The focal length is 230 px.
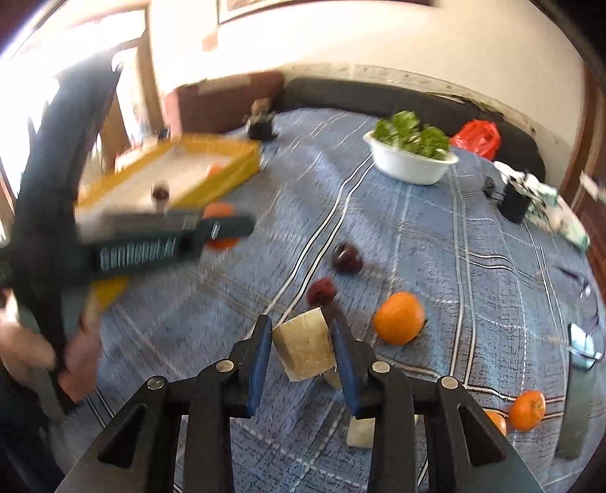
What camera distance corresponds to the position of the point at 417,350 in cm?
14.6

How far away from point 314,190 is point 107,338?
29.0 cm

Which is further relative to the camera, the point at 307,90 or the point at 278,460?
the point at 307,90

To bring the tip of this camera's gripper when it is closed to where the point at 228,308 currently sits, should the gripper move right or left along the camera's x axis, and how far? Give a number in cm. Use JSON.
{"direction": "left", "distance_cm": 5.7}

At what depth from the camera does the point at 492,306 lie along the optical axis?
163 mm

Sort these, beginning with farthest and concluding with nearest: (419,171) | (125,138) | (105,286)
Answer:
(125,138)
(419,171)
(105,286)

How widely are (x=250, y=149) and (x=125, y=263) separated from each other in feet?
0.949

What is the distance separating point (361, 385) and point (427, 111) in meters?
1.510

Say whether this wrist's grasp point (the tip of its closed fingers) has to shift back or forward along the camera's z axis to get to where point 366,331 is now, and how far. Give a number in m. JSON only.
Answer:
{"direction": "forward", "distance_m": 0.031}

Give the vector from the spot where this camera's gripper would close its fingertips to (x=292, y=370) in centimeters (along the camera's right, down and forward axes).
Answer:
(-0.5, 2.1, -1.4)

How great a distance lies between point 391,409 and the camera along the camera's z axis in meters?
0.056

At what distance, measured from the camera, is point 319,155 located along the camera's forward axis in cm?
36.1

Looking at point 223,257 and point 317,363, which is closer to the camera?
point 317,363

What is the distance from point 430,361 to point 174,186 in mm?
392

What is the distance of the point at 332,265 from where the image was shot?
203 mm

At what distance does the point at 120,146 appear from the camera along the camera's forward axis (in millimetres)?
2049

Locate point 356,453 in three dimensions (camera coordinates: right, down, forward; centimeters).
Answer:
(3.4, 11.4, 10.1)

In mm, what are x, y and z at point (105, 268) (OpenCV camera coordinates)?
(-71, 2, 64)

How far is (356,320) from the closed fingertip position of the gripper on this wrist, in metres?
0.057

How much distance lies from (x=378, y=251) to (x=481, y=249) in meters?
0.139

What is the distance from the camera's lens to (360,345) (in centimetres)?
9.5

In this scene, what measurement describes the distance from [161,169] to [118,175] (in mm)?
88

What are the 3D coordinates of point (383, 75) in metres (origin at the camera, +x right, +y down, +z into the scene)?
(0.578, -1.280, 1.132)

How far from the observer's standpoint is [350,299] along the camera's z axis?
0.180 m

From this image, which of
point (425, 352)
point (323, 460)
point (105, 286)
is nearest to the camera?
point (323, 460)

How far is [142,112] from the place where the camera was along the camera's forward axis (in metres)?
2.068

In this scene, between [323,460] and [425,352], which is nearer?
[323,460]
